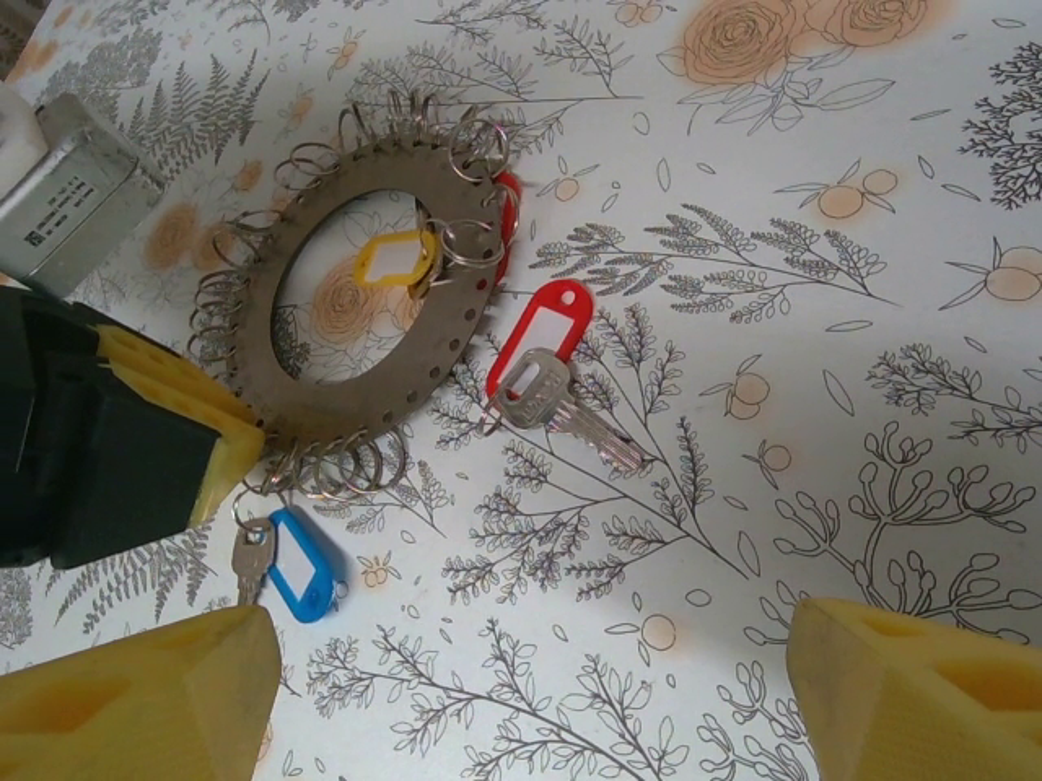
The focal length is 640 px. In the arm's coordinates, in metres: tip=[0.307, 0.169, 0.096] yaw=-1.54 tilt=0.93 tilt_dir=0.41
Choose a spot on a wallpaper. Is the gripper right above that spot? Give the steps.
Wallpaper: at (790, 187)
Spot straight below the gripper: (675, 641)
Error right in the image: about 0.049 m
Error up in the image: about 0.125 m
Image right, in the arm's axes = (cos(yaw), sin(yaw)) = (cos(-1.54), sin(-1.54)) = (0.031, -1.000)
Image up, in the arm's axes = (-sin(yaw), cos(yaw)) = (1.000, 0.031)
Move = error right * image right + error up * image up = 0.049 * (0.031, -1.000) + 0.125 * (1.000, 0.031) = (0.127, -0.045) m
Target = tip + move = (0.307, 0.169) + (0.127, -0.045) = (0.434, 0.124) m
Distance to move = sqrt(0.127^2 + (-0.045)^2) = 0.135 m
Lined up (within 0.02 m)? 0.135 >= 0.02, so no
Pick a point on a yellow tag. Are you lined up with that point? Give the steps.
Yellow tag: at (393, 259)
Spot straight below the gripper: (675, 641)
Error right in the image: about -0.092 m
Error up in the image: about 0.138 m
Image right, in the arm's axes = (cos(yaw), sin(yaw)) = (cos(-1.54), sin(-1.54)) = (0.031, -1.000)
Image up, in the arm's axes = (-sin(yaw), cos(yaw)) = (1.000, 0.031)
Move = error right * image right + error up * image up = -0.092 * (0.031, -1.000) + 0.138 * (1.000, 0.031) = (0.135, 0.096) m
Target = tip + move = (0.307, 0.169) + (0.135, 0.096) = (0.442, 0.265) m
Distance to move = sqrt(0.135^2 + 0.096^2) = 0.166 m
Lined up (within 0.02 m)? 0.166 >= 0.02, so no
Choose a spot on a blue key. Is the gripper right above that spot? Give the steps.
Blue key: at (302, 573)
Spot straight below the gripper: (675, 641)
Error right in the image: about -0.128 m
Error up in the image: about 0.025 m
Image right, in the arm's axes = (cos(yaw), sin(yaw)) = (cos(-1.54), sin(-1.54)) = (0.031, -1.000)
Image up, in the arm's axes = (-sin(yaw), cos(yaw)) = (1.000, 0.031)
Move = error right * image right + error up * image up = -0.128 * (0.031, -1.000) + 0.025 * (1.000, 0.031) = (0.021, 0.129) m
Target = tip + move = (0.307, 0.169) + (0.021, 0.129) = (0.328, 0.298) m
Distance to move = sqrt(0.021^2 + 0.129^2) = 0.131 m
Lined up (within 0.02 m)? 0.131 >= 0.02, so no
